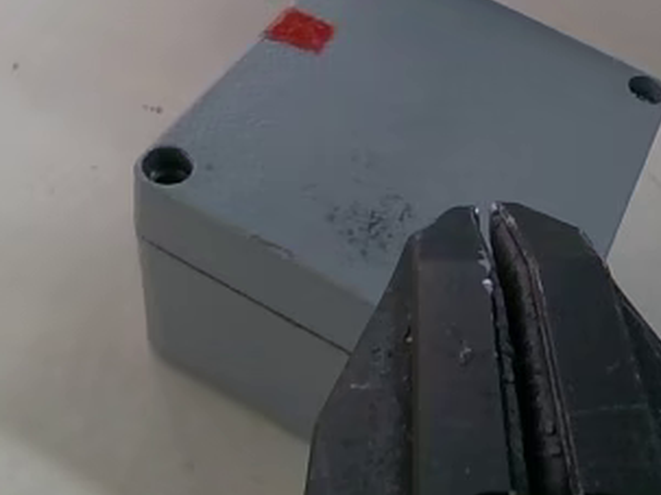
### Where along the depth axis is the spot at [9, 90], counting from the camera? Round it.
21 centimeters or so.

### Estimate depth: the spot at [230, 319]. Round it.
Somewhere near 15 centimeters.

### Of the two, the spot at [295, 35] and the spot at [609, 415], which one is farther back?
The spot at [295, 35] is the more distant one.

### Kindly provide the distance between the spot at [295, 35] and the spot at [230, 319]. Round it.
About 5 centimeters apart.

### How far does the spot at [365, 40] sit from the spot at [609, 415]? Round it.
~11 centimeters

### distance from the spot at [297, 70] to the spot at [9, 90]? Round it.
My estimate is 9 centimeters.

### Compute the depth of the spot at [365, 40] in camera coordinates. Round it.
16 centimeters from the camera.

